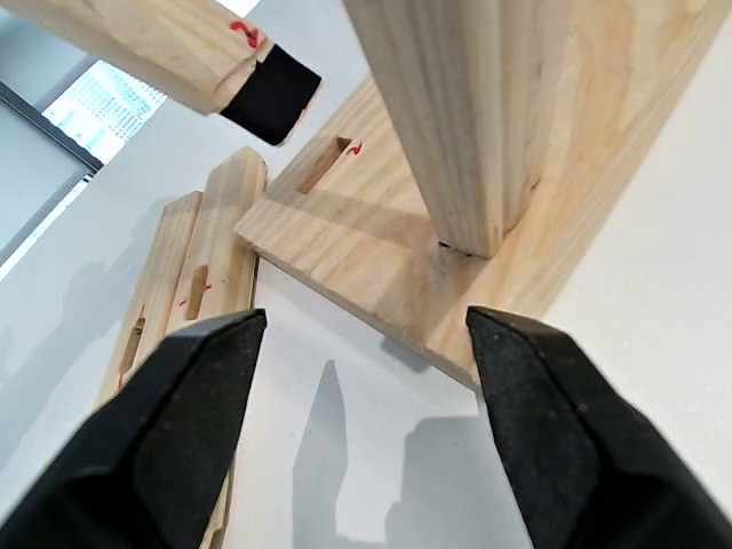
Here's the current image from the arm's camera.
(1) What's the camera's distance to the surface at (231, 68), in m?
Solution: That's 0.125 metres.
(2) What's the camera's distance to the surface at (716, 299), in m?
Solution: That's 0.097 metres.
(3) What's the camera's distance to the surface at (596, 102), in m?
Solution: That's 0.125 metres.
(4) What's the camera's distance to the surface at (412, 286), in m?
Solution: That's 0.120 metres.
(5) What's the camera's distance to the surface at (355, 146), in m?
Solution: That's 0.178 metres.
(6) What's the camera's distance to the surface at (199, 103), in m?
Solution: That's 0.131 metres.
